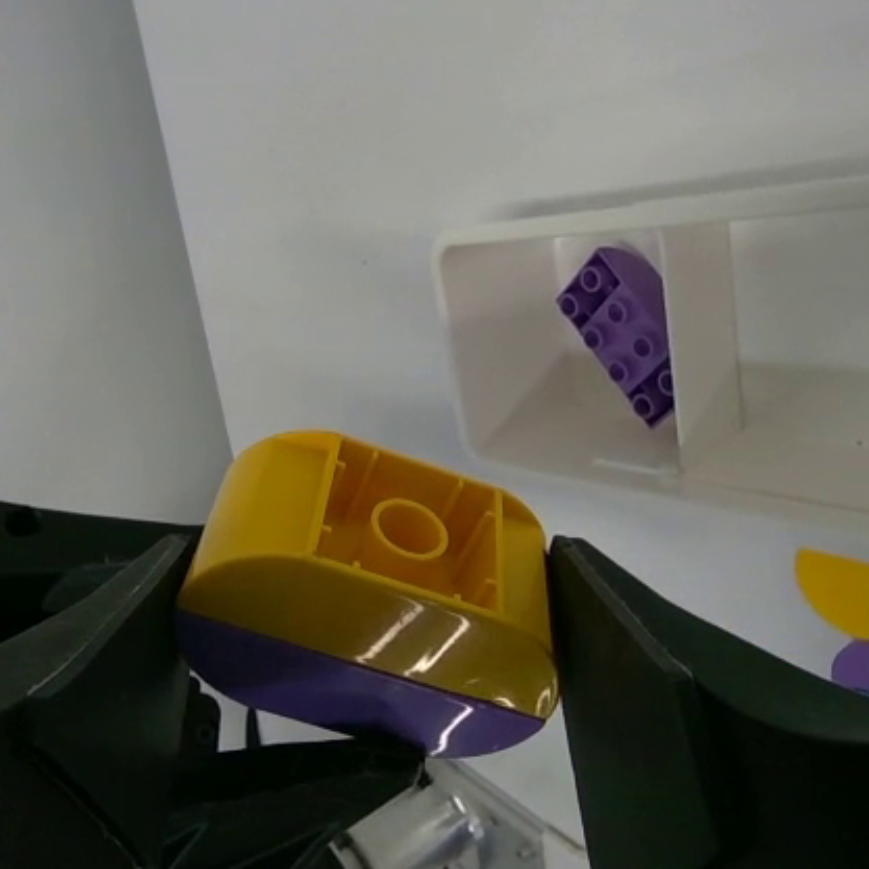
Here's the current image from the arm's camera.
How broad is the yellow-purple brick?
5.6 cm
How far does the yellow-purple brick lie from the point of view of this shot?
12.4 cm
